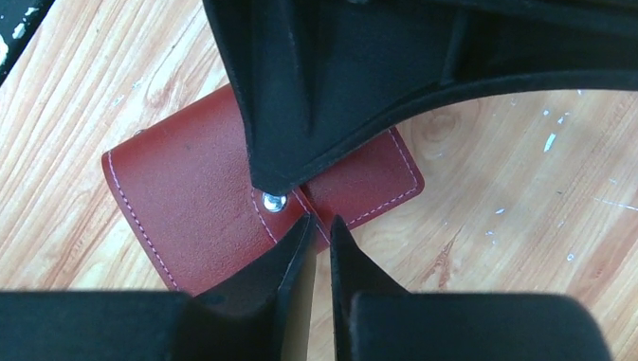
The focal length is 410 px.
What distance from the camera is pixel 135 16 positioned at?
0.568 ft

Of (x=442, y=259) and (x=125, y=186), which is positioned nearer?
(x=125, y=186)

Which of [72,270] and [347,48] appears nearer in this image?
[347,48]

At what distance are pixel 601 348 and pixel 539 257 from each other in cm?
17.4

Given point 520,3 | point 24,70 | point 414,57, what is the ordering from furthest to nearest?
point 24,70, point 414,57, point 520,3

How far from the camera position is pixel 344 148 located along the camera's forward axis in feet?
0.364

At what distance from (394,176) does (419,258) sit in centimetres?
5.0

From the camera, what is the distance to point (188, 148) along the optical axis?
0.154m

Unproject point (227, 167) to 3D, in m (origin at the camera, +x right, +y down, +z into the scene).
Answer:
(-0.034, -0.005, 0.153)

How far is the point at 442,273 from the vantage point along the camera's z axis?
0.183m

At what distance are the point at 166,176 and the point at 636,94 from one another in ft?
0.674

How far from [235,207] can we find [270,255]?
2.11 inches

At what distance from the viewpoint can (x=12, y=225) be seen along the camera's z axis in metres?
0.181

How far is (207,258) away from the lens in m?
0.155

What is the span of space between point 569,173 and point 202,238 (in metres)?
0.161

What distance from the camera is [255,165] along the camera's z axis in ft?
0.451

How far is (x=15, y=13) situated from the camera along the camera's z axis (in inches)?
6.83

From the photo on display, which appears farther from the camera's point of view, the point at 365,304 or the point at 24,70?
the point at 24,70

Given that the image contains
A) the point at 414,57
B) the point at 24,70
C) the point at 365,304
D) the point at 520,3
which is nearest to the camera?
the point at 365,304

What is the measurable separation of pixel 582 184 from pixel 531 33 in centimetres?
13.7

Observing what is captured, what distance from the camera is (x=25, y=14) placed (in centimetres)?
17.4

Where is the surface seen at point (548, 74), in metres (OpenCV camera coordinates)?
(0.039, -0.018, 0.067)

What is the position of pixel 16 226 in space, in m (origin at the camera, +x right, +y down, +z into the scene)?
(-0.130, 0.020, 0.181)
